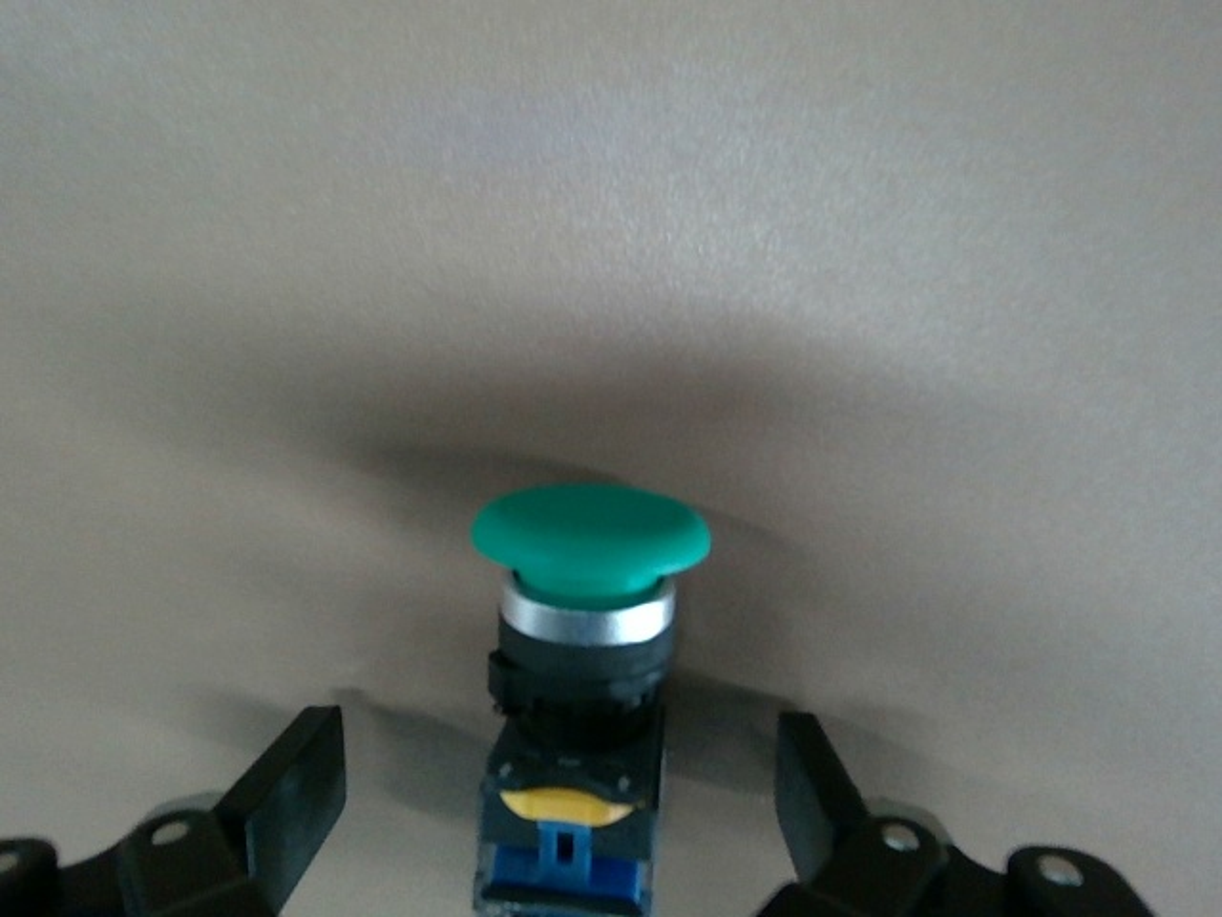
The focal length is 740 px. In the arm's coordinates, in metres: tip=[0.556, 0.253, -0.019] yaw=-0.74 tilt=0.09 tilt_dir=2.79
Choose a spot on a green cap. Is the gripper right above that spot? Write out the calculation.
Green cap: at (583, 545)
Going straight down, the gripper lands at: (567, 730)
Error right in the image ≈ 0.010 m
Error up in the image ≈ 0.053 m
Image right, in the arm's axes = (cos(yaw), sin(yaw)) = (cos(-0.74), sin(-0.74)) = (0.738, -0.674)
Image up, in the arm's axes = (-sin(yaw), cos(yaw)) = (0.674, 0.738)
Move = error right · image right + error up · image up = 0.010 · (0.738, -0.674) + 0.053 · (0.674, 0.738) = (0.043, 0.032) m
Target = tip + move = (0.556, 0.253) + (0.043, 0.032) = (0.599, 0.285) m
Distance to move = √(0.043² + 0.032²) = 0.054 m
Lined up (within 0.02 m)? 0.054 ≥ 0.02, so no
